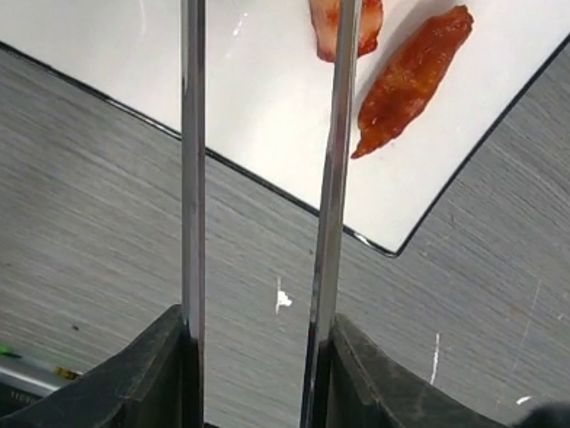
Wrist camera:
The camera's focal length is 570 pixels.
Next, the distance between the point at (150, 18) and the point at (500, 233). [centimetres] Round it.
20
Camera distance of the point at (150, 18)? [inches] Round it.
8
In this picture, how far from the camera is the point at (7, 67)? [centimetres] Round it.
22
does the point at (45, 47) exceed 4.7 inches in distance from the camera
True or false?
true
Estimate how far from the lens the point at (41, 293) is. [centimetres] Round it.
27
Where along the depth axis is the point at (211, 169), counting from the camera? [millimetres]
250
